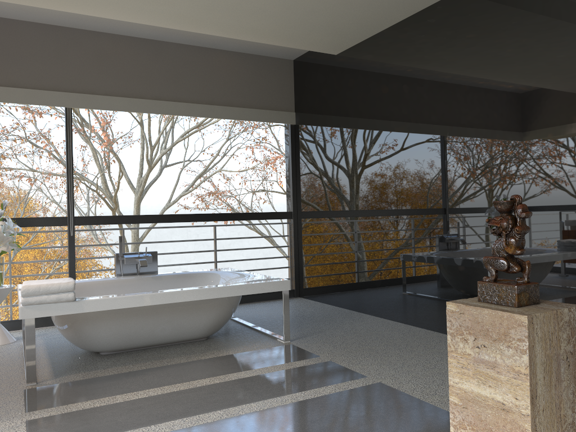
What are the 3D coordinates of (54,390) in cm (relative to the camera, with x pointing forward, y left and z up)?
(305, 143, -109)

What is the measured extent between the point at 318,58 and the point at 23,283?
3970 mm

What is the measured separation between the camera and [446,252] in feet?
13.6

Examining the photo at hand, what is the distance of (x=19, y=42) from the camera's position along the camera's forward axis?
15.9ft

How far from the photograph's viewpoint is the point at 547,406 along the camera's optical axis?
1.56 m

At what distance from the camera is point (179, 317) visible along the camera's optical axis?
388 cm

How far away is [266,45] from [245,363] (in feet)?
12.2

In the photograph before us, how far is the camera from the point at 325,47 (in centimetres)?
523

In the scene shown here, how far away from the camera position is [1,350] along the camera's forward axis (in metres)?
4.05

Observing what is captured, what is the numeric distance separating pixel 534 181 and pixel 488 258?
197 cm

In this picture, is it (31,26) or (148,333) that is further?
(31,26)

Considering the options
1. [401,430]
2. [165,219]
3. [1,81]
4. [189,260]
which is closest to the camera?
[401,430]

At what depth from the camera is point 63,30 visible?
5.03 m

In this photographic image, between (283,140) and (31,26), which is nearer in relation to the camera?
(31,26)

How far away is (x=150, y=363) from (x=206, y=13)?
289cm

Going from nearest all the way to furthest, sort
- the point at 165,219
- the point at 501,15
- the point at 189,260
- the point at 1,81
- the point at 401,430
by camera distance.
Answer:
the point at 401,430 → the point at 501,15 → the point at 1,81 → the point at 165,219 → the point at 189,260

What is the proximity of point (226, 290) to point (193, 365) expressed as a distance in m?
0.60

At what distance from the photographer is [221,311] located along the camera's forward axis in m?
4.07

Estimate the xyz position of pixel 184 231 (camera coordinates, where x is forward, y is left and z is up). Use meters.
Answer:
(7.21, 1.50, -0.30)

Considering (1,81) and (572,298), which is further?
(1,81)

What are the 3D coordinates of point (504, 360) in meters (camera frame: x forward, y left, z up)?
(1.59, -0.69, -0.48)

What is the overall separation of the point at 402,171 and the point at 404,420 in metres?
2.59

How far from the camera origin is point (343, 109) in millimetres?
5385
